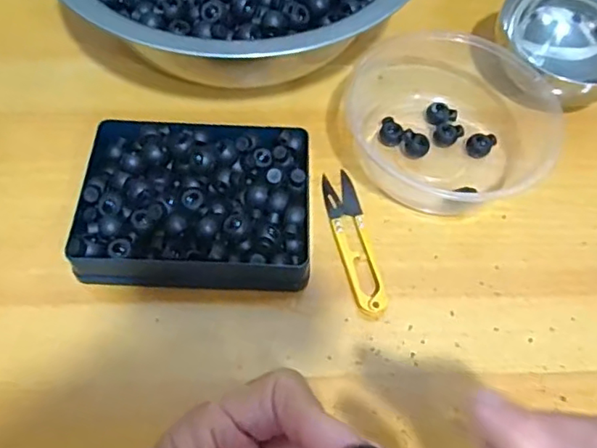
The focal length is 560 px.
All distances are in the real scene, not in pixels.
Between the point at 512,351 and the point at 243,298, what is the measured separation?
168 mm

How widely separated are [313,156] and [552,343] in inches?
7.78

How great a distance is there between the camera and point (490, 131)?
0.426 m

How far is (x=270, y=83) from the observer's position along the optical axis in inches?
16.83

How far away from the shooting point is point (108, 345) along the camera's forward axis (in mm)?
337

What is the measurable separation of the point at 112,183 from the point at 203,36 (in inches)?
4.38

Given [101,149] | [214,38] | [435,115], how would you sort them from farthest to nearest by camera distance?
[435,115], [101,149], [214,38]

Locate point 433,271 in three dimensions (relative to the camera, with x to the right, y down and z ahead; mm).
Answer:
(89, 30, 377)

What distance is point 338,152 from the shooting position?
41.7 centimetres

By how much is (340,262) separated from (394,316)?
4.7 cm

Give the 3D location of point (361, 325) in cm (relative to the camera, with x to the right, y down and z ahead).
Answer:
(3.8, 6.1, 35.3)

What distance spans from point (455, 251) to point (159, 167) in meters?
0.206

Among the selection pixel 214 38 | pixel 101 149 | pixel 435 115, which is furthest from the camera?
pixel 435 115

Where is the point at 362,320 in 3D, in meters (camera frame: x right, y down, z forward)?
(0.039, 0.058, 0.355)

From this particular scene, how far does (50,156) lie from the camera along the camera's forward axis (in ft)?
1.311

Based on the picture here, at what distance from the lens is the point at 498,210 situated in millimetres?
400

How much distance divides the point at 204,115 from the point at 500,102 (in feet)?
0.772

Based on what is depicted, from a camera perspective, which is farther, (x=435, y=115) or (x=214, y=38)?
(x=435, y=115)

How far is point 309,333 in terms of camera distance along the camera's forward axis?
349mm

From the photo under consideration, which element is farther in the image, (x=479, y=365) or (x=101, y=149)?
(x=101, y=149)

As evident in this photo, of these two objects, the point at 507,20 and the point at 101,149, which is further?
the point at 507,20

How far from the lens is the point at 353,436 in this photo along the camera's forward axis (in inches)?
7.72

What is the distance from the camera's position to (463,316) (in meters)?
0.362
